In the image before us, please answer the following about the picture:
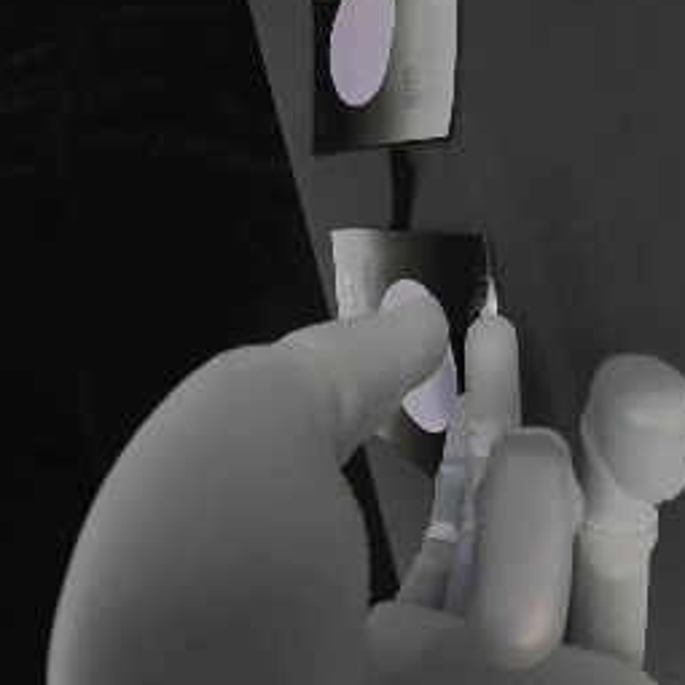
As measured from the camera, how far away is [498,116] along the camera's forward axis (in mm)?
162

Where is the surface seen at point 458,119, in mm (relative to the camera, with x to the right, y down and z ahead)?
(60, -100, 185)

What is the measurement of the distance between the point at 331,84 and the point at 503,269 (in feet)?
0.66

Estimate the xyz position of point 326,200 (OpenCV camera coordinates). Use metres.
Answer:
(-0.016, -0.109, 0.345)

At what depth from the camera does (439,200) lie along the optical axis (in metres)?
0.21

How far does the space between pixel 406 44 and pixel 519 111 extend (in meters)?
0.09

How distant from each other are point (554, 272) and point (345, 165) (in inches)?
7.82

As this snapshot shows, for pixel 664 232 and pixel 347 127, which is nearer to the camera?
pixel 664 232

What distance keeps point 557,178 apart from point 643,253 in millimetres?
46

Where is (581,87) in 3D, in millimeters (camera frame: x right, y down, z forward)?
(95, -90, 122)

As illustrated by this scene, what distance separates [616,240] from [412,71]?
0.463 ft

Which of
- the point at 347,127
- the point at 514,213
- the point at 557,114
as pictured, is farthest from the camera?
the point at 347,127

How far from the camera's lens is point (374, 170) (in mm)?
263

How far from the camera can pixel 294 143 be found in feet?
1.27

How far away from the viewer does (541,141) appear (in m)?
0.14

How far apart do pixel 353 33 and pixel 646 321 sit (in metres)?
0.24

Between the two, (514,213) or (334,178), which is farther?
(334,178)

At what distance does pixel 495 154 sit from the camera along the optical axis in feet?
0.56

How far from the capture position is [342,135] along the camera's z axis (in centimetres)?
28.4

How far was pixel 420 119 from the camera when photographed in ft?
0.67

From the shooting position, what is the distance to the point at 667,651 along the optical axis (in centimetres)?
11.1

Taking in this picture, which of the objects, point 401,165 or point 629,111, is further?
point 401,165

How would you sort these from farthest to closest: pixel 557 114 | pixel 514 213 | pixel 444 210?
pixel 444 210 > pixel 514 213 > pixel 557 114
